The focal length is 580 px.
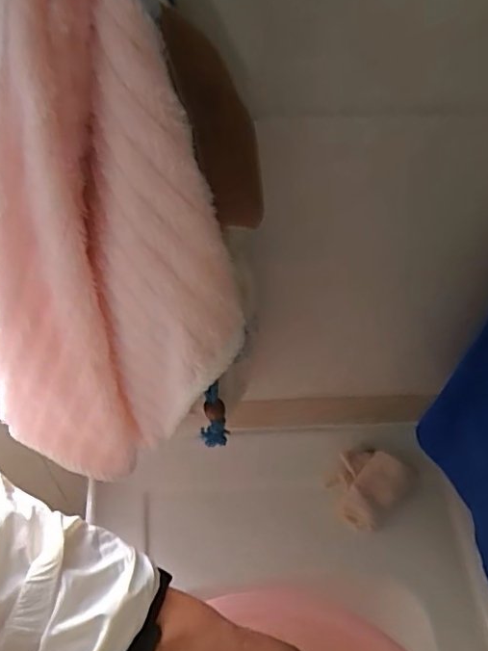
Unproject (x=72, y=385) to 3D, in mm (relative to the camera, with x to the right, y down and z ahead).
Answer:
(-117, 45, 388)

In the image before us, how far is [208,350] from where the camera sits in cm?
33.2

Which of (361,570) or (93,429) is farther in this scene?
(361,570)

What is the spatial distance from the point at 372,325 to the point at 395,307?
27 mm

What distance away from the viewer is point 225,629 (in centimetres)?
33.9

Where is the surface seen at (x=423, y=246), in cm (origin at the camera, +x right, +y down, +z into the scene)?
(14.7, -5.8, 49.9)

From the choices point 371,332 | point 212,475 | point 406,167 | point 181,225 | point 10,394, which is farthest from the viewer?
point 212,475

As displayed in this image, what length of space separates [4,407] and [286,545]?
344mm

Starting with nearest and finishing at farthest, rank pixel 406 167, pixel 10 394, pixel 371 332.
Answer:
pixel 10 394, pixel 406 167, pixel 371 332

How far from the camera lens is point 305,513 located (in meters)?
0.611

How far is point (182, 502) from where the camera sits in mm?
622

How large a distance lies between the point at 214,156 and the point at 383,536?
0.434 m

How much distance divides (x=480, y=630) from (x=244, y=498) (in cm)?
26.9

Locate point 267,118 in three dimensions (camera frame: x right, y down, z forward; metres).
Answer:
(0.014, -0.126, 0.404)

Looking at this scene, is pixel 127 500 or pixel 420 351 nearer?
pixel 420 351

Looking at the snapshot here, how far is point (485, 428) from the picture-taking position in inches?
17.91

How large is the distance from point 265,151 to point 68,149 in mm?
158

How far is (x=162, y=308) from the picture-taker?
12.97 inches

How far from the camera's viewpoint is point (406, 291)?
0.528 metres

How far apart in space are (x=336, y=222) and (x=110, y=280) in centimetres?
21.2

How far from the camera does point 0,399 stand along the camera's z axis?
416 millimetres

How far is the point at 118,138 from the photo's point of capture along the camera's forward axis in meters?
0.308

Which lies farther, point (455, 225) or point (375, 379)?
point (375, 379)
